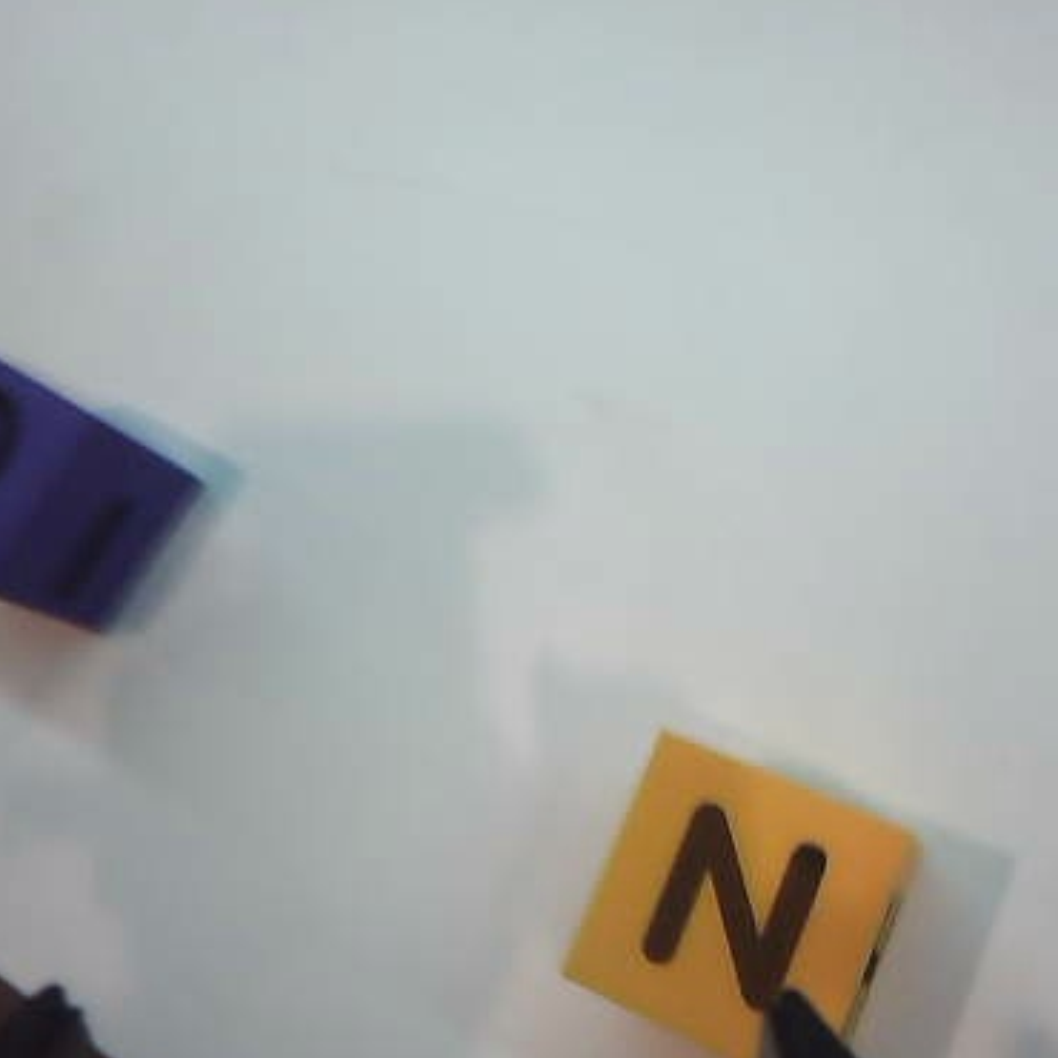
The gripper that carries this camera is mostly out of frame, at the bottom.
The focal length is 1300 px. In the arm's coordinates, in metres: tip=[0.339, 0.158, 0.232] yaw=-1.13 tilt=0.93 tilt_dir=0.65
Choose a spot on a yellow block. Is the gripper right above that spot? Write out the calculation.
Yellow block: pixel (742, 899)
Going straight down, the gripper lands at: (735, 1029)
Offset right in the image ≈ 0.002 m
Offset up in the image ≈ 0.022 m
Image right, in the arm's axes = (cos(yaw), sin(yaw)) = (cos(-1.13), sin(-1.13)) = (0.427, -0.904)
Image up, in the arm's axes = (-sin(yaw), cos(yaw)) = (0.904, 0.427)
Move = offset right × image right + offset up × image up = 0.002 × (0.427, -0.904) + 0.022 × (0.904, 0.427) = (0.021, 0.008) m
Goal = tip + move = (0.339, 0.158) + (0.021, 0.008) = (0.360, 0.166) m
Distance to move = √(0.021² + 0.008²) = 0.022 m
Lined up (within 0.02 m)? 0.022 ≥ 0.02, so no
